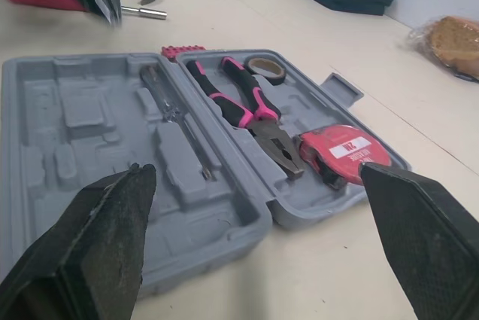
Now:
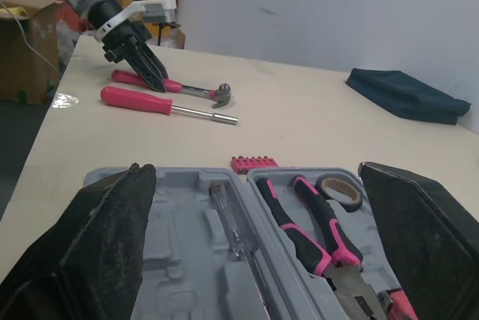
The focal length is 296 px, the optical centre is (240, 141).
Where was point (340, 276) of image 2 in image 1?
[259, 127]
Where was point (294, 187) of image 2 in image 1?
[223, 68]
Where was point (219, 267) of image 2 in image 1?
[154, 130]
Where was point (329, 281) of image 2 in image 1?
[250, 131]
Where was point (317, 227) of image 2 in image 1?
[243, 96]
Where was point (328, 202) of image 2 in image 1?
[253, 76]
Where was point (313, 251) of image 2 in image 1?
[236, 110]
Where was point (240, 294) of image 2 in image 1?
[172, 145]
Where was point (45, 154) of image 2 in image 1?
out of view
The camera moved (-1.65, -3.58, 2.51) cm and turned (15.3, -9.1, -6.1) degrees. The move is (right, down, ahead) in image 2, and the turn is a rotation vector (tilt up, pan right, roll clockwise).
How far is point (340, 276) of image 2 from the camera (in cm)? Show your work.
Match in image 1: (259, 127)
Lens distortion: small
Corrected for the turn = (259, 127) rotated by (-15.3, 9.1, 6.1) degrees = (305, 213)
Shift in y = 213 - 276 = -63 px
Pixels from centre = 213 - 141 = 72 px
Depth = (focal length · move down - pixels from centre · move ahead) / shift = (296 · (-3.58) - 72 · 2.51) / (-63) = (-1059.68 - 180.72) / (-63) = -1240.4 / (-63) = 19.7 cm
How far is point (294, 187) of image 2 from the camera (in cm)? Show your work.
Match in image 1: (223, 68)
Lens distortion: small
Corrected for the turn = (223, 68) rotated by (-15.3, 9.1, 6.1) degrees = (274, 149)
Shift in y = 149 - 187 = -38 px
Pixels from centre = 149 - 141 = 8 px
Depth = (focal length · move down - pixels from centre · move ahead) / shift = (296 · (-3.58) - 8 · 2.51) / (-38) = (-1059.68 - 20.08) / (-38) = -1079.76 / (-38) = 28.4 cm
